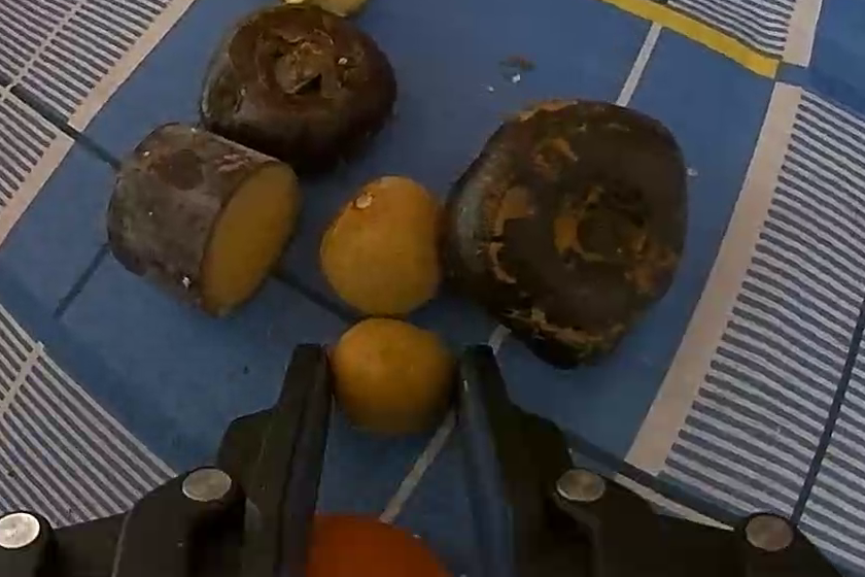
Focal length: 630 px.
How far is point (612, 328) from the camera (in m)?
0.110
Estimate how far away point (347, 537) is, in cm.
8.9
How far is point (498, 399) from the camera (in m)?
0.098
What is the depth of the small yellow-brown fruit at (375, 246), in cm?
12.4
